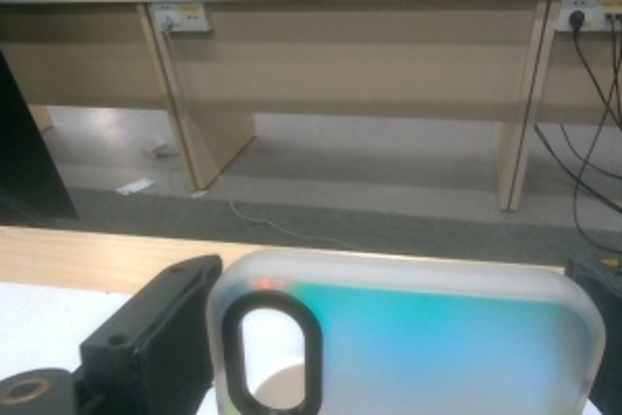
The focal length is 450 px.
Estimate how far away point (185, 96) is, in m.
1.57
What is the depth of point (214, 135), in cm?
180.9
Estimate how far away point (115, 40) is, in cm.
146.9
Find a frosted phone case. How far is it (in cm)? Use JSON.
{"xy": [455, 347], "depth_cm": 8.0}
